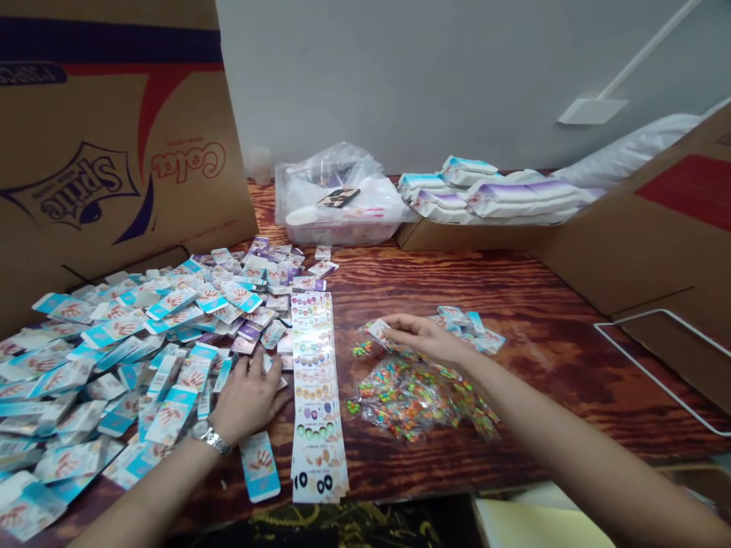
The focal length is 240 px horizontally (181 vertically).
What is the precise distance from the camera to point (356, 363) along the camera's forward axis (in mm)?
450

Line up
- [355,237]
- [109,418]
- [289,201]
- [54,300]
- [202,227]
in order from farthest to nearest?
[355,237], [289,201], [202,227], [54,300], [109,418]

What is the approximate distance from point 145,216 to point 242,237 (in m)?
0.257

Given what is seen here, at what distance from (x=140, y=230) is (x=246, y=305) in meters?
0.283

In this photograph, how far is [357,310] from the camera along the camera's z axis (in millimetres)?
543

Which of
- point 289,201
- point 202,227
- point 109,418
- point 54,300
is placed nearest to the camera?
point 109,418

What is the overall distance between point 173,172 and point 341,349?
532 millimetres

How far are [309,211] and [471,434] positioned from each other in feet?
1.907

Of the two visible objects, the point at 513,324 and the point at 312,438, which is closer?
the point at 312,438

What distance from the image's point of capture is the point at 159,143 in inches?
12.00

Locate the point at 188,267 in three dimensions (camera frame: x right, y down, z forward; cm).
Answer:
(-37.3, -2.0, 43.4)

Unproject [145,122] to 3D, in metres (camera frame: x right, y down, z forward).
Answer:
(-0.311, -0.294, 0.277)

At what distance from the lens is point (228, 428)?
24.6cm

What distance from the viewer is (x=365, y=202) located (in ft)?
2.136

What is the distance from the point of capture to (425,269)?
708mm

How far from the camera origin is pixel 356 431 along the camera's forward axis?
1.228ft

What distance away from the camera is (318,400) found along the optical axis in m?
0.351

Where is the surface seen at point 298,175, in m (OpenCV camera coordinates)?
(-0.202, -0.402, 0.706)

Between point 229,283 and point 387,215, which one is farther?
point 387,215

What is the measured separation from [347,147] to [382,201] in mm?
336

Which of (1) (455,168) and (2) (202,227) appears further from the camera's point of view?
(1) (455,168)

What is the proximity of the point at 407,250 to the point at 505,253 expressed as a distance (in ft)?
0.967

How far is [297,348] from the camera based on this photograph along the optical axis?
40.1 centimetres
